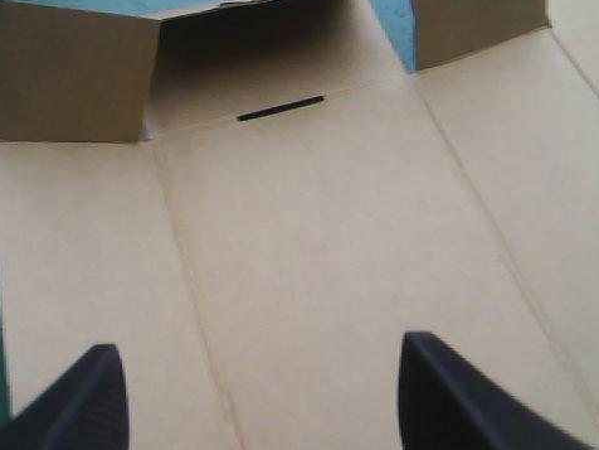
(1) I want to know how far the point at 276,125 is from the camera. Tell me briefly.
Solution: Close to 40.5 centimeters.
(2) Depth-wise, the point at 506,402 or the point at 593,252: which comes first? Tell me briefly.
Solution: Should be the point at 506,402.
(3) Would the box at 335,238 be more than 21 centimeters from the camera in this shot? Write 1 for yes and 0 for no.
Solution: 1
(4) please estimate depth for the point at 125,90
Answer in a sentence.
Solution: The camera is 37.0 centimeters from the point at 125,90.
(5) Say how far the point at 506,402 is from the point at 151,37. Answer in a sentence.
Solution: I'd say 31.1 centimeters.
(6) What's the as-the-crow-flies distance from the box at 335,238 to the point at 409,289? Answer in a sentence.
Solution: I'd say 5.1 centimeters.
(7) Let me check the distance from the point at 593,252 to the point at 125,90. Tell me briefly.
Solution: Around 28.6 centimeters, point to point.
